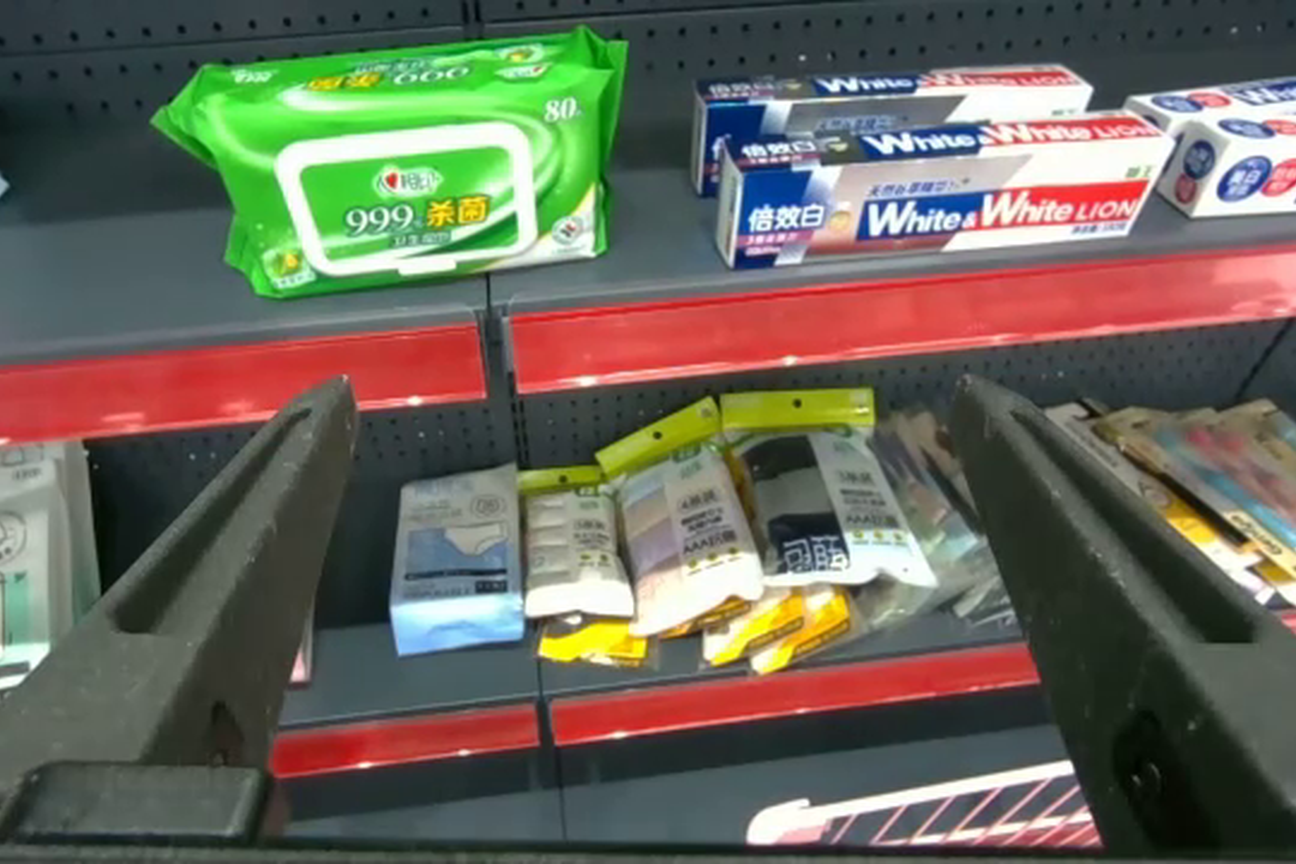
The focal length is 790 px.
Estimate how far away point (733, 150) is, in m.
0.425
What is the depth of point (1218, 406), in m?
1.031
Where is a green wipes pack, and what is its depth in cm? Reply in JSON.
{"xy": [411, 157], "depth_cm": 36.9}
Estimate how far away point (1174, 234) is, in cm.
45.9
